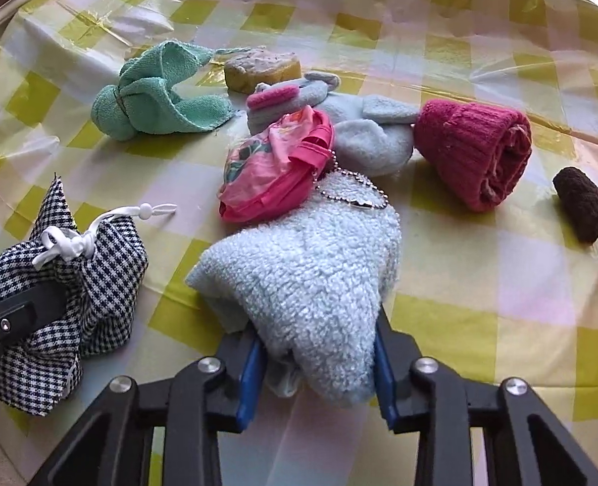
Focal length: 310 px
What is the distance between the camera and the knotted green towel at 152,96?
19.1 cm
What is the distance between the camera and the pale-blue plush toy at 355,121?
15.3 cm
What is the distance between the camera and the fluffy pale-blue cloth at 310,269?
9.6 cm
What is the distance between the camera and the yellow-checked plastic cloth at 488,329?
12.2 cm
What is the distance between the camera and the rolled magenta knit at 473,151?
13.3 cm
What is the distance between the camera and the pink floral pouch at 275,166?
13.7 cm
